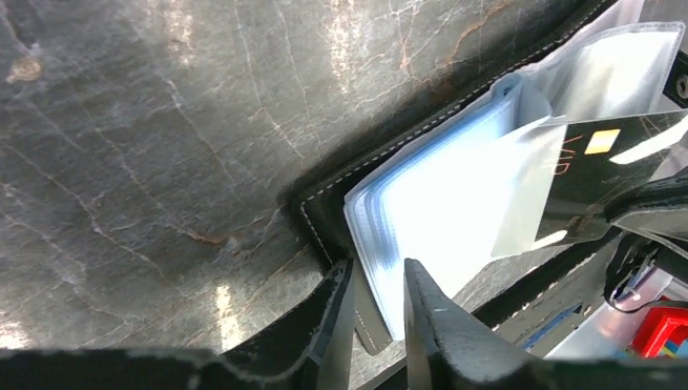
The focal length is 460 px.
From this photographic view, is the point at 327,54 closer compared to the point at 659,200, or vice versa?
the point at 327,54

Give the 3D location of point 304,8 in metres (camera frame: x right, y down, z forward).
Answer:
(-0.008, -0.040, 0.101)

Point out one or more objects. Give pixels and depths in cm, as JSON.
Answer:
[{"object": "black credit card", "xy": [603, 157], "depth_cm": 15.1}]

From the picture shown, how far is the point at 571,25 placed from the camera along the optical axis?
147 millimetres

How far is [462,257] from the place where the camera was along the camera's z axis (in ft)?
0.578

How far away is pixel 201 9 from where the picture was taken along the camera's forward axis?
8.9 cm

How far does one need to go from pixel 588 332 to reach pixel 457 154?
0.455 metres

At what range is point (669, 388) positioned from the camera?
1.15 inches

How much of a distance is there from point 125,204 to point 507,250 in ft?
0.488

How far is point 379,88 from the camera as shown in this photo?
0.125 m

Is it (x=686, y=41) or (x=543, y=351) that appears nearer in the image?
(x=686, y=41)

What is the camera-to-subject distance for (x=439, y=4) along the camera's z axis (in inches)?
4.83

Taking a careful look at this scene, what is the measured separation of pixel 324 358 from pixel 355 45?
0.073m

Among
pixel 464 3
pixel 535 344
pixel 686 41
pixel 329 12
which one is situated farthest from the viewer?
pixel 535 344

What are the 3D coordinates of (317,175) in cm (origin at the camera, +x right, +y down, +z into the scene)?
(-0.7, -0.5, 12.6)

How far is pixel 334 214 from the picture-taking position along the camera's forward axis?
13.0 cm

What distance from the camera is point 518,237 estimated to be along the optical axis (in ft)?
0.596

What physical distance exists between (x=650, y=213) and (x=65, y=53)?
19.0cm
